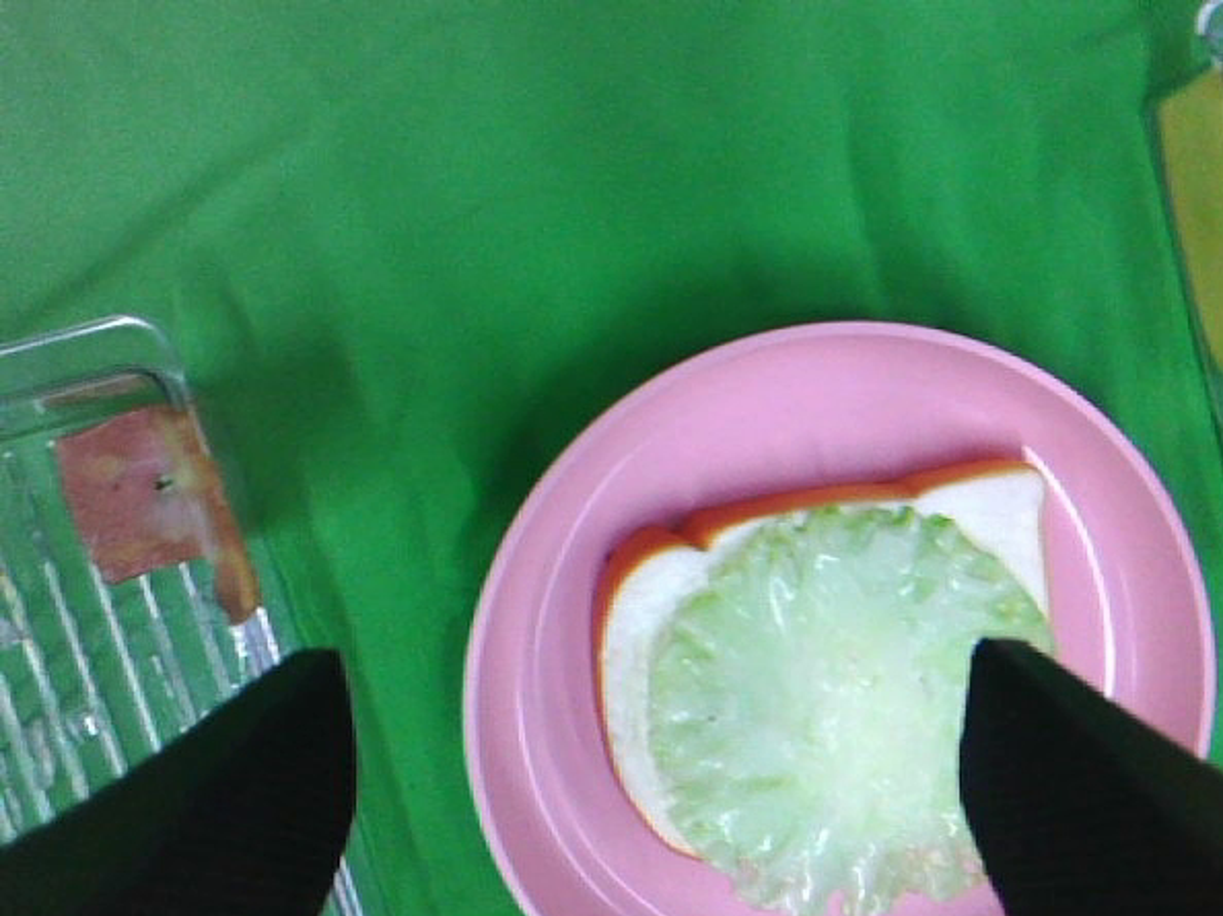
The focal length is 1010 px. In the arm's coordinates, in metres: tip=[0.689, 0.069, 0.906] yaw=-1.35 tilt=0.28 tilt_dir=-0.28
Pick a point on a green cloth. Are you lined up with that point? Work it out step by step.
Green cloth: pixel (423, 227)
Going straight down, the gripper lands at: (565, 501)
Error right in the picture: about -0.038 m
Error up in the picture: about 0.073 m
Picture right, in the arm's axes = (cos(yaw), sin(yaw)) = (cos(-1.35), sin(-1.35)) = (0.219, -0.976)
Picture up, in the arm's axes = (-sin(yaw), cos(yaw)) = (0.976, 0.219)
Move = error right * picture right + error up * picture up = -0.038 * (0.219, -0.976) + 0.073 * (0.976, 0.219) = (0.063, 0.053) m
Target = tip + move = (0.689, 0.069) + (0.063, 0.053) = (0.752, 0.122) m
Length of the move = sqrt(0.063^2 + 0.053^2) = 0.082 m
Lined up (within 0.02 m)? 0.082 >= 0.02, so no
